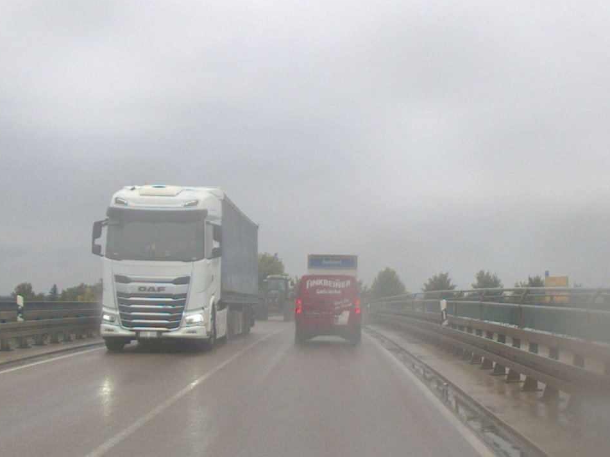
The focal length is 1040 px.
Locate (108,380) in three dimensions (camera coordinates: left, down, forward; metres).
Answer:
(3.09, 2.29, 16.46)

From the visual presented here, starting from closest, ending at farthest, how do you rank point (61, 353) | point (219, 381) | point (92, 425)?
point (92, 425), point (219, 381), point (61, 353)

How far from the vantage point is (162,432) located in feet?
35.2

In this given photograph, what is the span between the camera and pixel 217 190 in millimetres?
26930

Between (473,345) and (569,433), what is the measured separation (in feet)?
28.9

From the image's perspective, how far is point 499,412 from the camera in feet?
38.3

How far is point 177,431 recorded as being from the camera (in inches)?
418

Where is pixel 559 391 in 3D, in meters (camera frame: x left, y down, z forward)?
(-3.25, 1.99, 13.00)

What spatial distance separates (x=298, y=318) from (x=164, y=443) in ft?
58.8

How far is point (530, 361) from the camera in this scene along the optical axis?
44.2ft

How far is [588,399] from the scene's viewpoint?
38.8ft

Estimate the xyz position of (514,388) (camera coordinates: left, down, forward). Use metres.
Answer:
(-2.93, 2.14, 14.33)

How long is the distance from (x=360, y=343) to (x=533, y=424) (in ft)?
56.7

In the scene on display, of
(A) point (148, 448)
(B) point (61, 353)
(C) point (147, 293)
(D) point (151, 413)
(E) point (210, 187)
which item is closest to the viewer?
(A) point (148, 448)

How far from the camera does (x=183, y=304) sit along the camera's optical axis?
24.6 m

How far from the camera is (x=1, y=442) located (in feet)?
32.2

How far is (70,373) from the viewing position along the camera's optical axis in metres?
17.6

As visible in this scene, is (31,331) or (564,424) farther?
(31,331)

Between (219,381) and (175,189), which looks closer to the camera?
(219,381)

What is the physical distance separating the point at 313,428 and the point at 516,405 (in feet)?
9.29

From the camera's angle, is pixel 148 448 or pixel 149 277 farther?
pixel 149 277

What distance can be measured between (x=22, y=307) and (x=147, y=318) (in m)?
2.84

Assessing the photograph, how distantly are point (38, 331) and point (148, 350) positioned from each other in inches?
99.5
